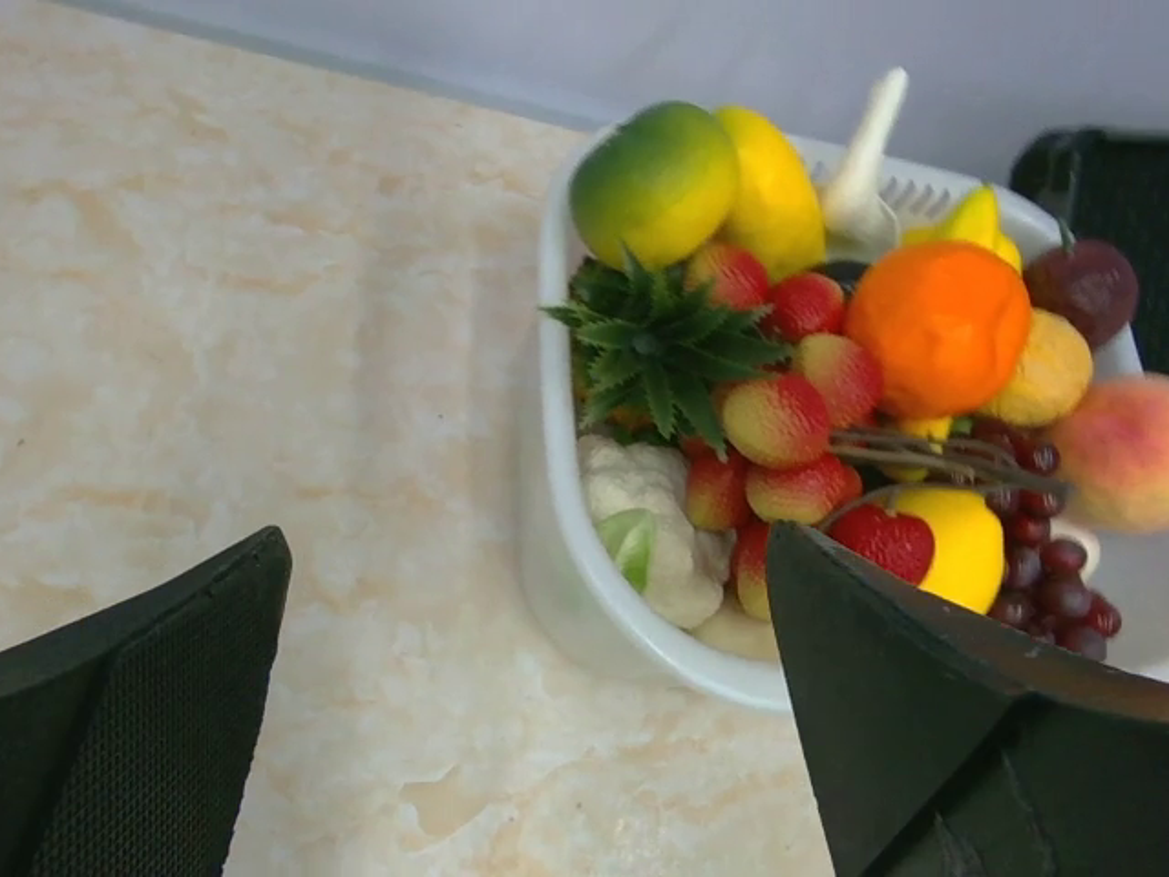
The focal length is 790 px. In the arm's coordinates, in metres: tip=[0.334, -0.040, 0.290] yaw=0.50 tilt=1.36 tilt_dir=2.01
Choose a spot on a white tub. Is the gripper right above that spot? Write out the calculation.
White tub: at (1160, 576)
Going straight down, the gripper lands at: (373, 731)
Offset right in the picture ≈ 0.366 m
Offset up in the picture ≈ 0.070 m
Picture right, in the arm's axes = (cos(yaw), sin(yaw)) = (cos(0.50), sin(0.50)) = (0.878, 0.479)
Picture up, in the arm's axes = (-sin(yaw), cos(yaw)) = (-0.479, 0.878)
Move = offset right × picture right + offset up × picture up = 0.366 × (0.878, 0.479) + 0.070 × (-0.479, 0.878) = (0.288, 0.237) m
New position = tip + move = (0.334, -0.040) + (0.288, 0.237) = (0.622, 0.197) m
Distance to move = √(0.288² + 0.237²) = 0.373 m
Lined up (within 0.02 m)? 0.373 ≥ 0.02, so no
